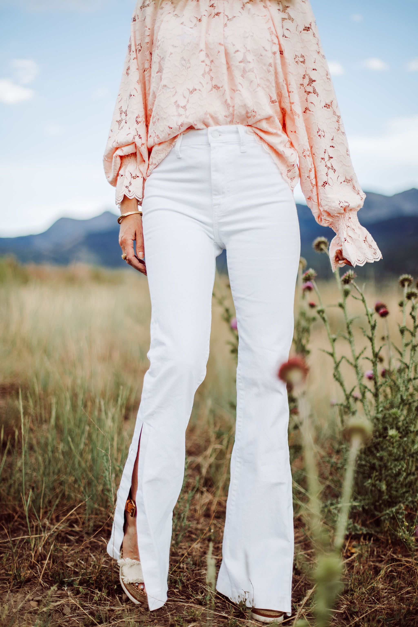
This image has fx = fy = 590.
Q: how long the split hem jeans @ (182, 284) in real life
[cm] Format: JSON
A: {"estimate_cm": 100}
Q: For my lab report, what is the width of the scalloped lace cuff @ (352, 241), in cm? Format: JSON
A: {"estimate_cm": 13}
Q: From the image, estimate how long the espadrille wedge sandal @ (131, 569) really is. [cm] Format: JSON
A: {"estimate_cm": 24}
